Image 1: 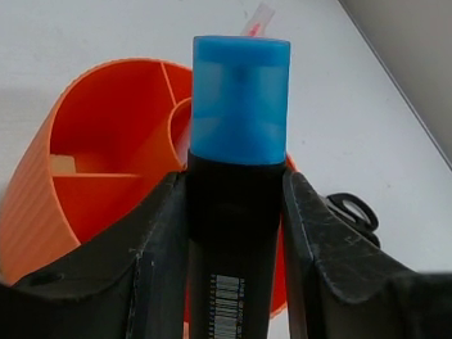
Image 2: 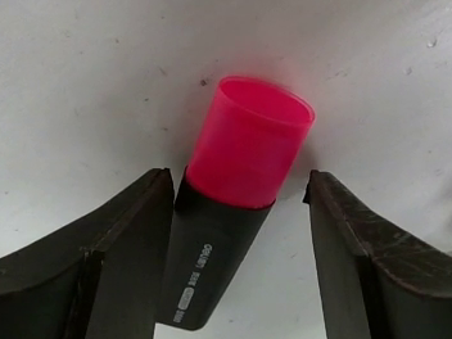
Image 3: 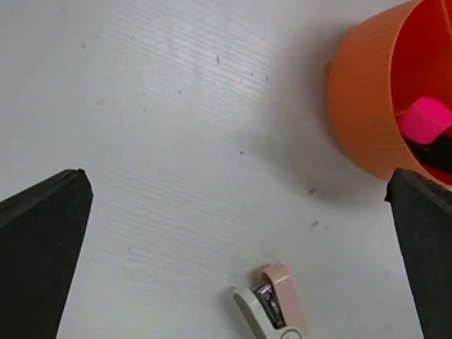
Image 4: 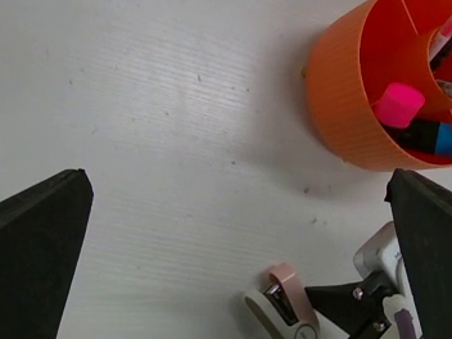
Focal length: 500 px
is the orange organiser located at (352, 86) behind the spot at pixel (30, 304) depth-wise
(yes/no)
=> Yes
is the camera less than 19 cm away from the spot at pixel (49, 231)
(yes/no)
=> Yes
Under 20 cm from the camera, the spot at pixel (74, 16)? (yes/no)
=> No
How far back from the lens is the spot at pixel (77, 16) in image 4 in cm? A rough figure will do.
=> 37
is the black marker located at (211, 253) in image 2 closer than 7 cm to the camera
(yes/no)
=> No
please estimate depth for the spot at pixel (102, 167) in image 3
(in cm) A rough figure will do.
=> 34
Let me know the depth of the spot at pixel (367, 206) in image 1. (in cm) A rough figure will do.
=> 49
